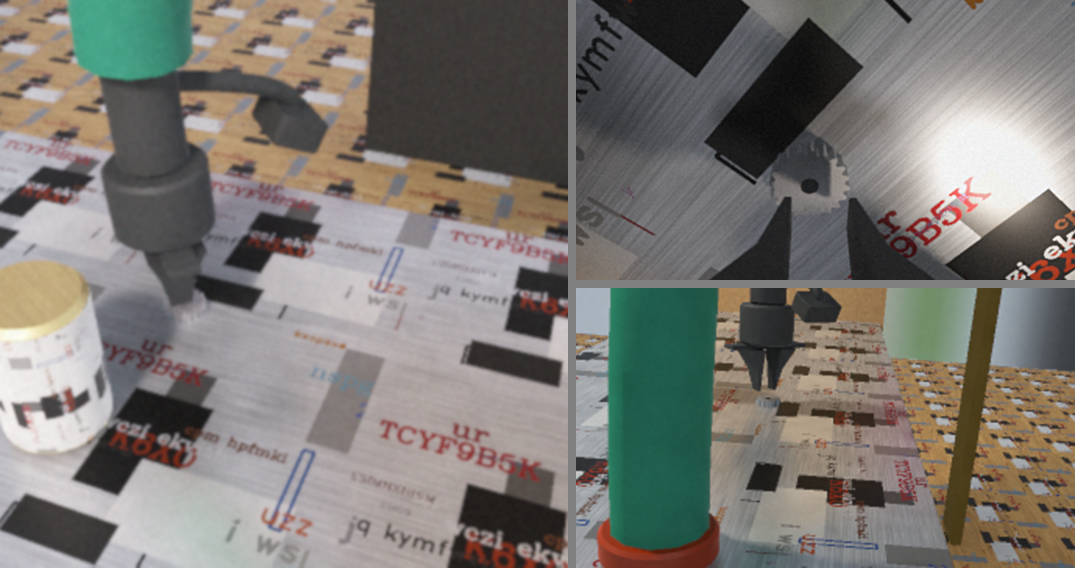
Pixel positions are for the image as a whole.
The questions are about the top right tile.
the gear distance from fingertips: 0.7 inches
